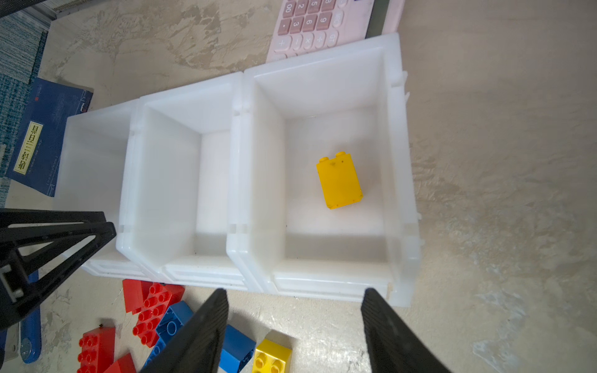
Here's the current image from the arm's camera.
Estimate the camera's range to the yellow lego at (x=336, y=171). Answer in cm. 18.6 centimeters
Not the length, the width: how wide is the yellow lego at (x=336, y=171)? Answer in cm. 3.1 centimeters
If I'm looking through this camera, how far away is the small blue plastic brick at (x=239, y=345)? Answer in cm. 21.2 centimeters
